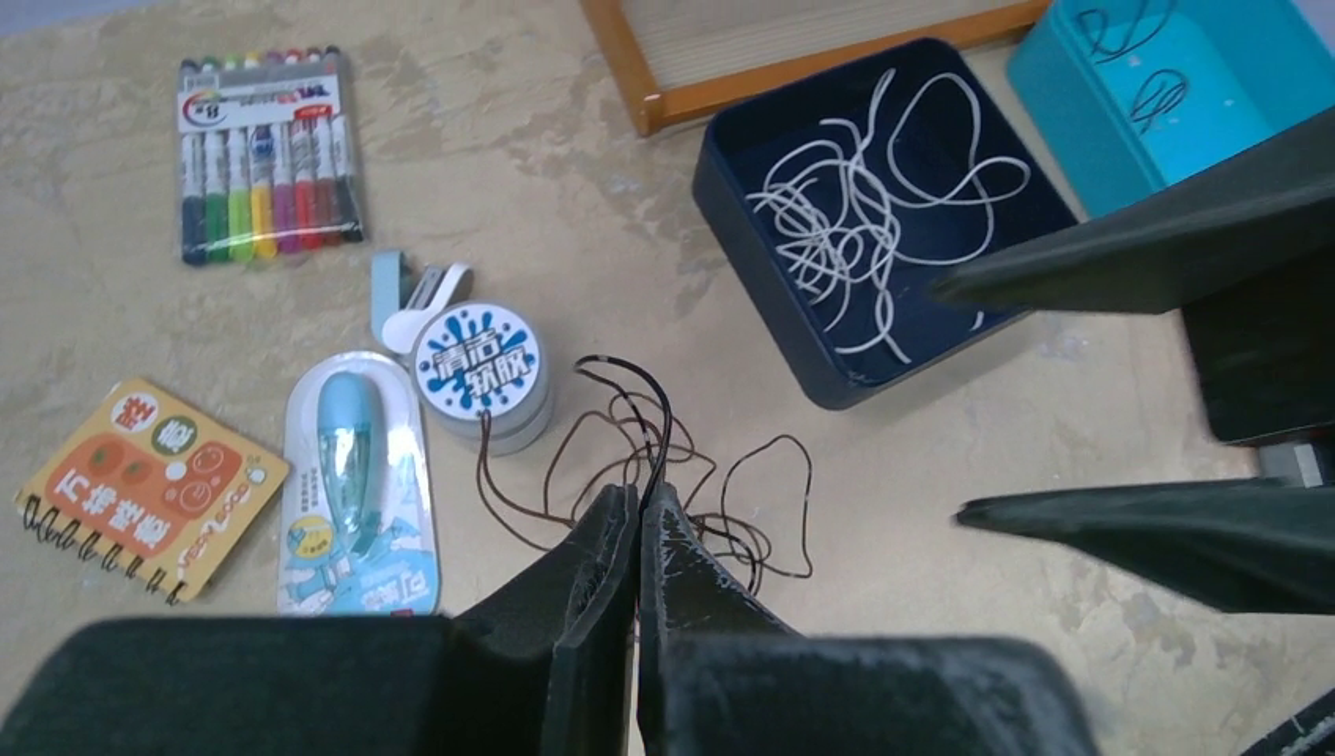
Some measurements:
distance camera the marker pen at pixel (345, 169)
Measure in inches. 16.0 in
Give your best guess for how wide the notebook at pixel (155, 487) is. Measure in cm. 10.4 cm
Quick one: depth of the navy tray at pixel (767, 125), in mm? 433 mm
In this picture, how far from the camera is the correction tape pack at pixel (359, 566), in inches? 13.9 in
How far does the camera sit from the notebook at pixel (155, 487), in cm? 34.5 cm
